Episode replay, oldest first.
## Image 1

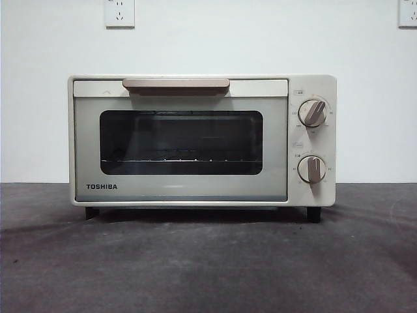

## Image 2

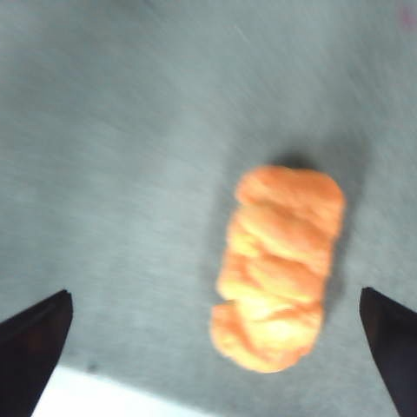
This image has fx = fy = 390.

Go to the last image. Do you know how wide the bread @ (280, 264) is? 59 millimetres.
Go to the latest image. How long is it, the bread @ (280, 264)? 112 millimetres.
